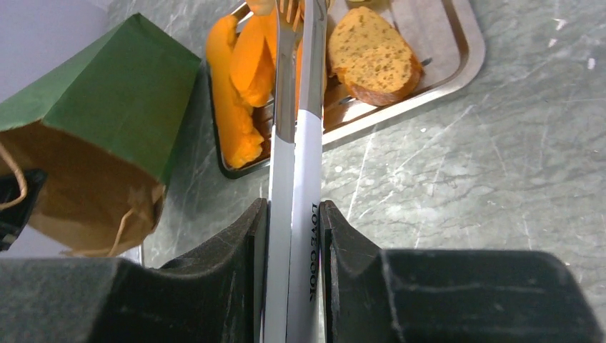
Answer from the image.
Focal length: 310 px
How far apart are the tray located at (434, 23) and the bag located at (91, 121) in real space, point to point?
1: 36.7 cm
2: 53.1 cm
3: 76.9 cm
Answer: 1
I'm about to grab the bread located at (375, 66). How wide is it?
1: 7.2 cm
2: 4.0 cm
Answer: 1
